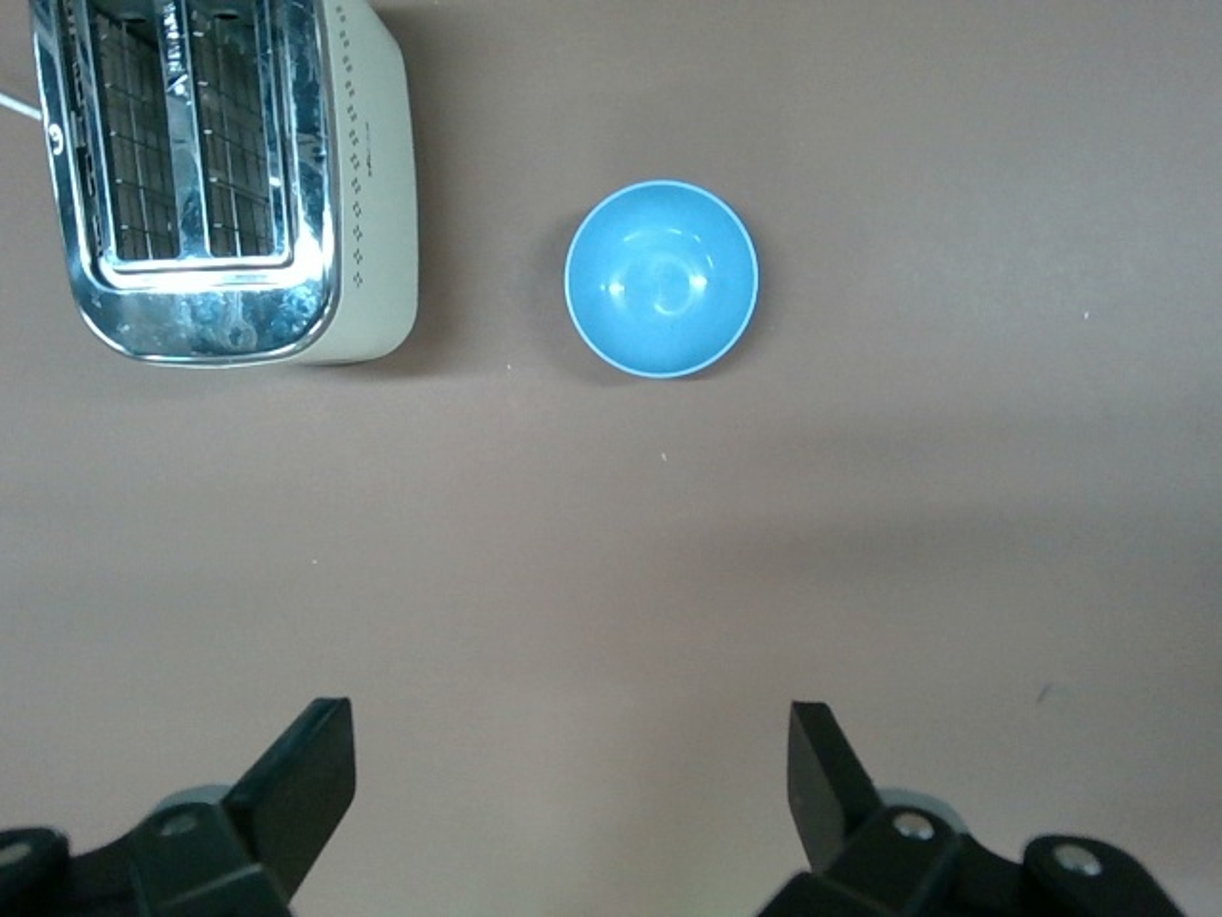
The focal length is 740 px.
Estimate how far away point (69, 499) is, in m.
0.60
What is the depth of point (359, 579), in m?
0.60
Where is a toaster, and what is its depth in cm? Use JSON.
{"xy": [231, 153], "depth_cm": 42.3}
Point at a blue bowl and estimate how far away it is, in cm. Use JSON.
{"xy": [663, 268], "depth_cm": 55.4}
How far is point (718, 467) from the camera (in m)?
0.58
